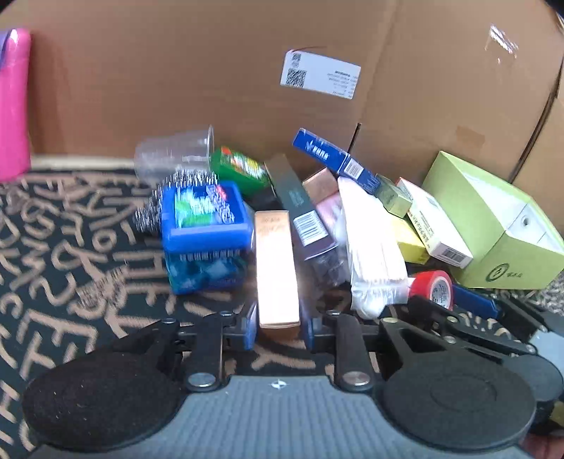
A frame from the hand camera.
Q1. Depth-wise, which is further back, the green pack at pixel (240, 170) or the blue tub at pixel (206, 237)?
A1. green pack

Q2. is the surface at (136, 118) further away than 0.5 meters from cam
True or false?
A2. False.

Q3. Tell which is farther away: the surface at (294, 42) or the copper box at pixel (277, 268).
A3. surface at (294, 42)

Q4. which is deeper the surface at (145, 270) or the surface at (397, 390)
A4. surface at (145, 270)

Q5. Estimate the distance between the camera and the surface at (385, 301). I need it in m. Number only.
A5. 0.181

